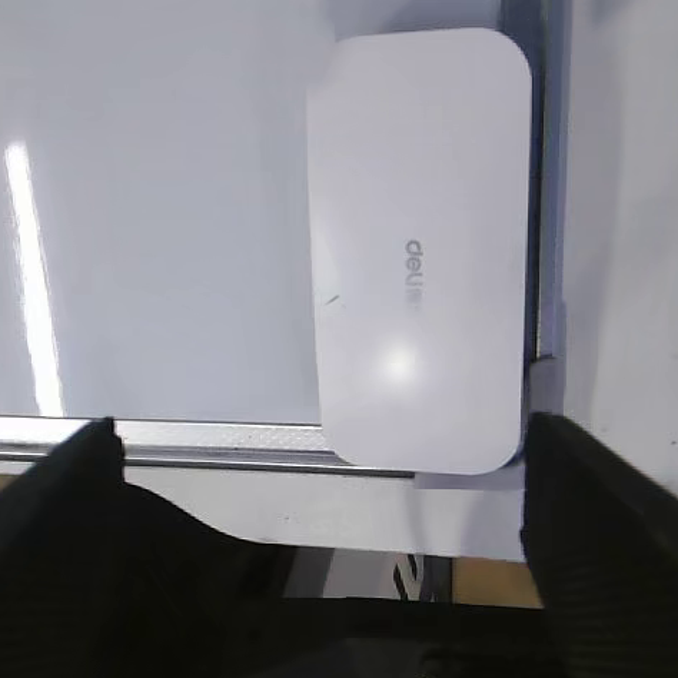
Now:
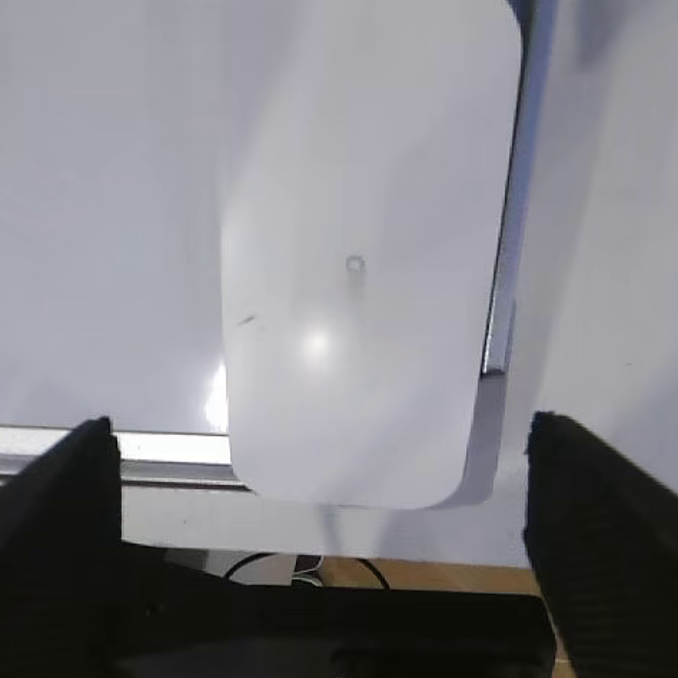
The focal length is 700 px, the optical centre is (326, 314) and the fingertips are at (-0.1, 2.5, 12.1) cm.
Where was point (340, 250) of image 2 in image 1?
[401, 239]
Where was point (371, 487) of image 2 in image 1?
[439, 451]
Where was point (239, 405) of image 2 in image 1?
[329, 375]
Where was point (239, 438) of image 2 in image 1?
[331, 413]
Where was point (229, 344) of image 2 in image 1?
[319, 321]
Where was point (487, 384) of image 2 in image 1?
[538, 366]
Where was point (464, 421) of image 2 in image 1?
[514, 393]
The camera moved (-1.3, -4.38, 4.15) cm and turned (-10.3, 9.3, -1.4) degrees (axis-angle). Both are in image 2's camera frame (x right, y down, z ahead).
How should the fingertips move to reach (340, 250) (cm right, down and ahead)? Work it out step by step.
Match in image 1: (401, 239)
Lens distortion: small
Corrected for the turn = (401, 239) rotated by (10.3, -9.3, 1.4) degrees = (291, 109)
Parallax in y = 109 - 250 = -141 px
Pixels from centre = 109 - 314 = -205 px
Depth = (focal length * move down - pixels from centre * move ahead) / parallax = (700 * (-4.38) - (-205) * 4.15) / (-141) = (-3066 - (-850.75)) / (-141) = -2215.25 / (-141) = 15.7 cm
Right of the camera = (x - centre x) * depth / focal length = (340 - 326) * 15.7 / 700 = 0.3 cm
Down from the camera = (y - centre y) * depth / focal length = (250 - 314) * 15.7 / 700 = -1.4 cm
From the fingertips = (right, down, depth) - fingertips = (0.3, -1.4, 15.7) - (-0.1, 2.5, 12.1) = (0.4, -3.9, 3.6) cm
Between the fingers? no
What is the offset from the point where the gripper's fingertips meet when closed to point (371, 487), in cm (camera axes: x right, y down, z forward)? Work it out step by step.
Match in image 1: (439, 451)
Lens distortion: small
Corrected for the turn = (439, 451) rotated by (10.3, -9.3, 1.4) degrees = (321, 324)
Parallax in y = 324 - 487 = -163 px
Pixels from centre = 324 - 314 = 10 px
Depth = (focal length * move down - pixels from centre * move ahead) / parallax = (700 * (-4.38) - 10 * 4.15) / (-163) = (-3066 - 41.5) / (-163) = -3107.5 / (-163) = 19.1 cm
Right of the camera = (x - centre x) * depth / focal length = (371 - 326) * 19.1 / 700 = 1.2 cm
Down from the camera = (y - centre y) * depth / focal length = (487 - 314) * 19.1 / 700 = 4.7 cm
From the fingertips = (right, down, depth) - fingertips = (1.2, 4.7, 19.1) - (-0.1, 2.5, 12.1) = (1.3, 2.2, 7.0) cm
Between the fingers? no
